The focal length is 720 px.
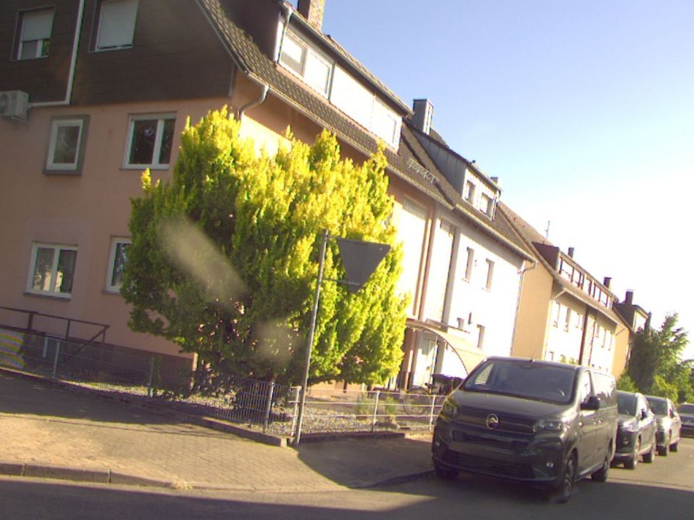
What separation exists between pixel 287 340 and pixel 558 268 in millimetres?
31289

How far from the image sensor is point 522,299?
4011cm

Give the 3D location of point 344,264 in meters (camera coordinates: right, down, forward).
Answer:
(-0.03, 0.07, 10.28)

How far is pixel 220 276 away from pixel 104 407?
2708mm

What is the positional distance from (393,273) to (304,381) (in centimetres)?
242

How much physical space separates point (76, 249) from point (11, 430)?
33.8 feet

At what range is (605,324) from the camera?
5303 centimetres

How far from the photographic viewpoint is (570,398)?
979cm

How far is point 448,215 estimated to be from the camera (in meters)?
26.3

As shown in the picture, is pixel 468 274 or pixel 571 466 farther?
pixel 468 274

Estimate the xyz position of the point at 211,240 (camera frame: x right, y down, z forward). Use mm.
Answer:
(-2211, -290, 11994)

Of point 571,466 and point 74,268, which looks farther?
point 74,268

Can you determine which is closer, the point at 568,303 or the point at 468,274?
the point at 468,274

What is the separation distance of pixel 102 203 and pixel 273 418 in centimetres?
806

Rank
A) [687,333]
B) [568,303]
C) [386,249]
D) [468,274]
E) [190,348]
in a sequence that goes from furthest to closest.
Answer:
[687,333] → [568,303] → [468,274] → [190,348] → [386,249]

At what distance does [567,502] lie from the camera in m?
9.22

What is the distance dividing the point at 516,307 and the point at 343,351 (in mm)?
24057

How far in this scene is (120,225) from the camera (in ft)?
56.8

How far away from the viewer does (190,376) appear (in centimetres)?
1246

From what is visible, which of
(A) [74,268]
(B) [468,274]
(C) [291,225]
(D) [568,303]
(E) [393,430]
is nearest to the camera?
(C) [291,225]

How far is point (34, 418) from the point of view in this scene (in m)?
9.42

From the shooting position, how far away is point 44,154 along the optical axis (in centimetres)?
1905

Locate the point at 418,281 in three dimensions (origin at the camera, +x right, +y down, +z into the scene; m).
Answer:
(2.48, 0.73, 24.98)
